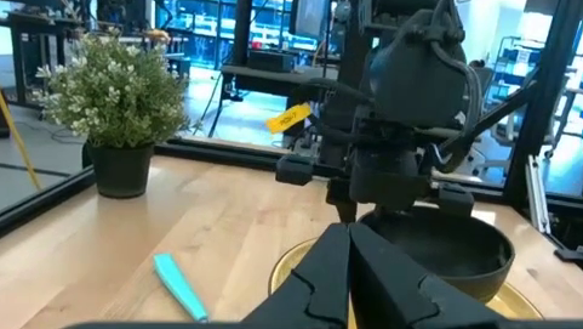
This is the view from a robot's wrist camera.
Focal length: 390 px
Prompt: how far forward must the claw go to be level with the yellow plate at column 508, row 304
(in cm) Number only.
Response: 24.3

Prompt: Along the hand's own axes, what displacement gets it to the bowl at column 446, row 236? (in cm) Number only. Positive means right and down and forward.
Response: 13.3, 15.1, 27.9

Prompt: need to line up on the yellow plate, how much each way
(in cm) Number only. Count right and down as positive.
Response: 19.4, 21.1

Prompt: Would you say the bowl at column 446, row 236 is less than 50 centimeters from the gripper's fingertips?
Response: yes

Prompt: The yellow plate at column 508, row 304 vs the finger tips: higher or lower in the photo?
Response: lower

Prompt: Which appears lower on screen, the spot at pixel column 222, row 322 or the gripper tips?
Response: the spot at pixel column 222, row 322

